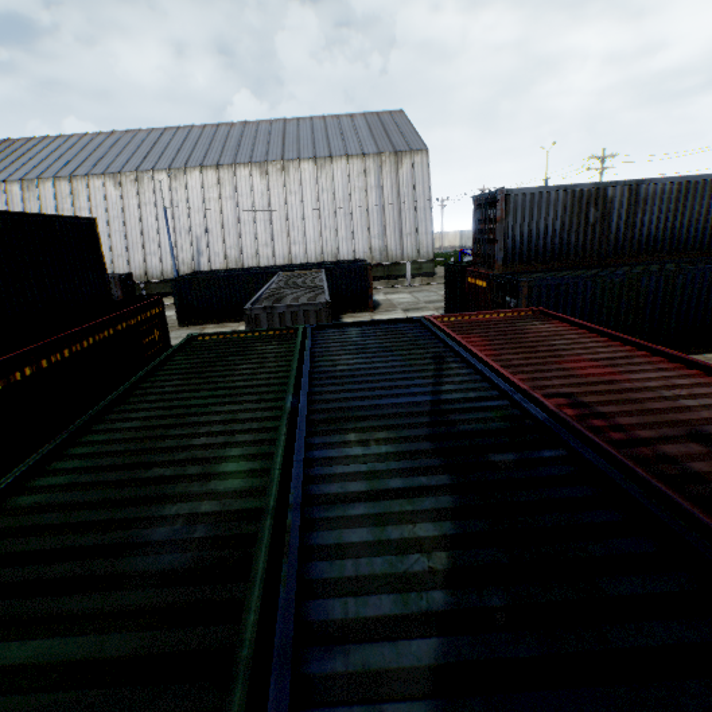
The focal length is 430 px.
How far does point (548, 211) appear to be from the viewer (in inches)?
646

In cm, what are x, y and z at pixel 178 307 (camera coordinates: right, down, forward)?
(-1097, -298, 2591)

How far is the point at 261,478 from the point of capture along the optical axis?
146 inches

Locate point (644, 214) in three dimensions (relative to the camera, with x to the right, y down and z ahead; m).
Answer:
(10.61, -5.22, 16.76)

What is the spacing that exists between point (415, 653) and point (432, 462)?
1859mm

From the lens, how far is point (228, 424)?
489 centimetres

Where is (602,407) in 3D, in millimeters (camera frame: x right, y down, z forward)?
(2655, 557, 4846)

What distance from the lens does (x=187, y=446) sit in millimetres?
4384

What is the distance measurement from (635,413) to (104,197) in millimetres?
43670

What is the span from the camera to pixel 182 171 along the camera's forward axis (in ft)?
123

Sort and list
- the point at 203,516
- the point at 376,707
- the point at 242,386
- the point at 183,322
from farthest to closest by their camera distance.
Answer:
1. the point at 183,322
2. the point at 242,386
3. the point at 203,516
4. the point at 376,707

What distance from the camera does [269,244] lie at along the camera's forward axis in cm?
3834

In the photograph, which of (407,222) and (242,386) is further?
(407,222)

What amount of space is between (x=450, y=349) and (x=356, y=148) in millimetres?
37455

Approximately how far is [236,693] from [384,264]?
1525 inches

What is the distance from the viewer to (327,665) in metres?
2.08

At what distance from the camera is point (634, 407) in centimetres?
481

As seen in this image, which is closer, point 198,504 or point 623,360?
point 198,504

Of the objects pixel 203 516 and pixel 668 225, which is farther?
pixel 668 225

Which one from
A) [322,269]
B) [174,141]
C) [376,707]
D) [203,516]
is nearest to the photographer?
[376,707]

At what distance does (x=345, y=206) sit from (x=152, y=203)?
1714 cm

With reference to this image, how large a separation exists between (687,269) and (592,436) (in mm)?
14280

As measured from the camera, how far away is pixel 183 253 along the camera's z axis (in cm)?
3782
